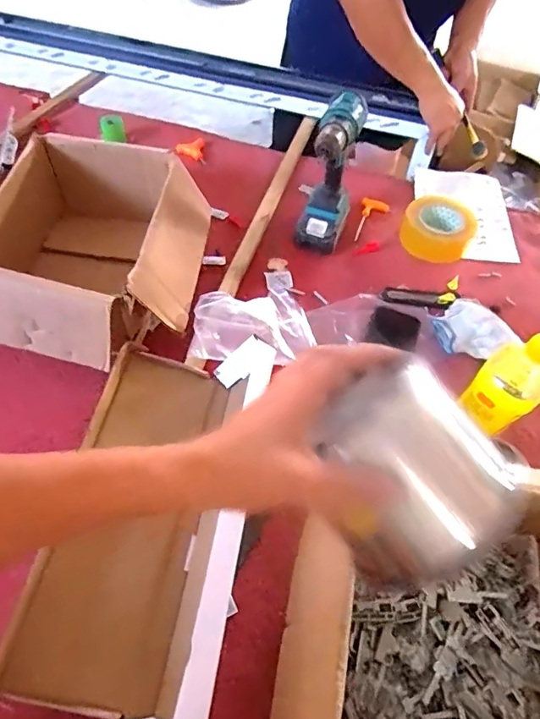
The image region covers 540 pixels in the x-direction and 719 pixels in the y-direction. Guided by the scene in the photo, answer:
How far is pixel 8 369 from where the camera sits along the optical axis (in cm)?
71.0

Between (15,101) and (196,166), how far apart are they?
18.68 inches

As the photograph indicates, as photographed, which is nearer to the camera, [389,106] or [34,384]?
[34,384]

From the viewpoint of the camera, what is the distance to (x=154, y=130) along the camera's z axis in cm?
113.2

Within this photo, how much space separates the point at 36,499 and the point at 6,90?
1.23m

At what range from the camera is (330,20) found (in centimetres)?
98.0

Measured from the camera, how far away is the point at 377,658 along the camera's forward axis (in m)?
0.48

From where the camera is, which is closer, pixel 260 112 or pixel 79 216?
pixel 79 216

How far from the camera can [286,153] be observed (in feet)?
3.36

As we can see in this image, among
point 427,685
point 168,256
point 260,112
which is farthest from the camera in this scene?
point 260,112

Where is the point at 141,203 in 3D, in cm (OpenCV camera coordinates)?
(-23.7, -28.8, 90.4)

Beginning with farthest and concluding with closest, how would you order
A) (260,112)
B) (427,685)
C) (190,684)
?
(260,112)
(427,685)
(190,684)

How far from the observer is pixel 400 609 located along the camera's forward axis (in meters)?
0.49

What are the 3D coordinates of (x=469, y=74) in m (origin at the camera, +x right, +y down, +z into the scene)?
(0.431, -0.617, 1.060)

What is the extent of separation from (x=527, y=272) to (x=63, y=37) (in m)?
1.24

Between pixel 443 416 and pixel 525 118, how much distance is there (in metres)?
2.66

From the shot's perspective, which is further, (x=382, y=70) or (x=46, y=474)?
(x=382, y=70)

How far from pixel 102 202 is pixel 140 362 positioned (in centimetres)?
38.1

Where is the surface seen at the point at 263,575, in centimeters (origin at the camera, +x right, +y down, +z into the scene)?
(-0.7, 25.4, 57.6)

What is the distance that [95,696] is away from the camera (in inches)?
18.84

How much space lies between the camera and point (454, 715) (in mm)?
455

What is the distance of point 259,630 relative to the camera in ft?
1.80

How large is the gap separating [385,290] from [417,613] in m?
0.50
